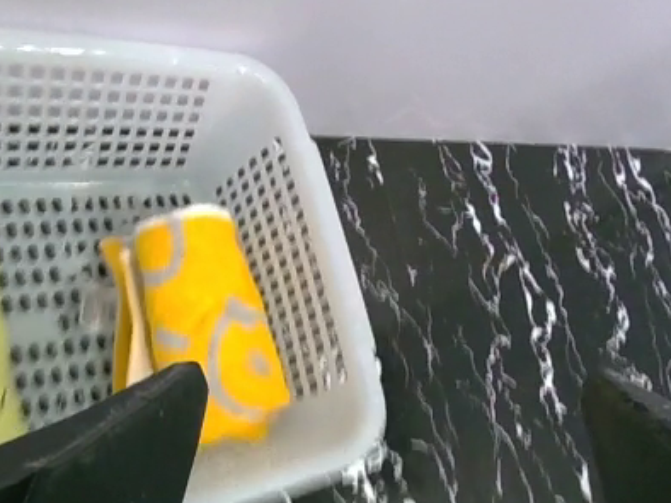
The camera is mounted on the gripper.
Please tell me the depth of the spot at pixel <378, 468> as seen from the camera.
~48 centimetres

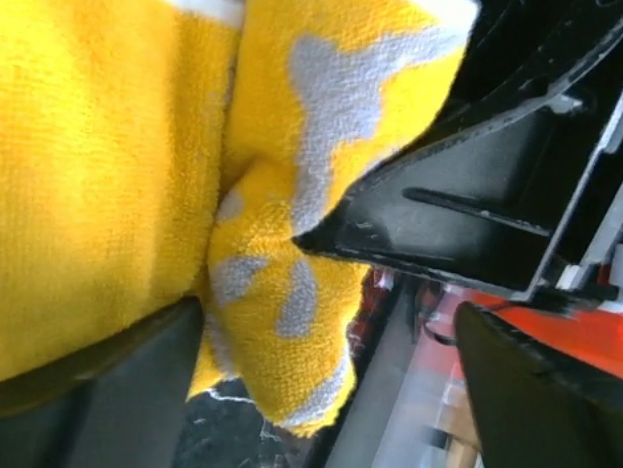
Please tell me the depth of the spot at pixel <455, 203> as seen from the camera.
~15 centimetres

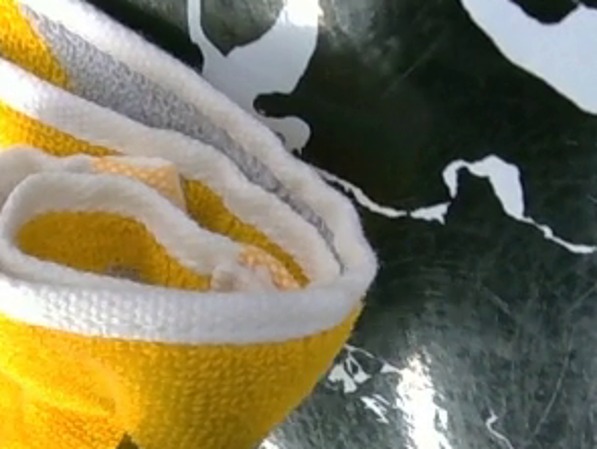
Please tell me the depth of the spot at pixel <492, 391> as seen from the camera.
~14 centimetres

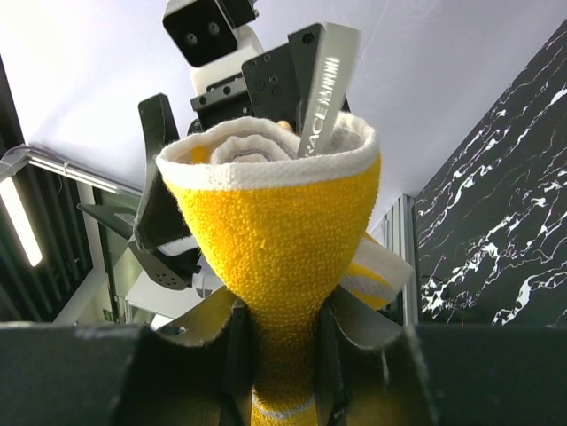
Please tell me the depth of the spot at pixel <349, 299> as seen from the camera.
~9 centimetres

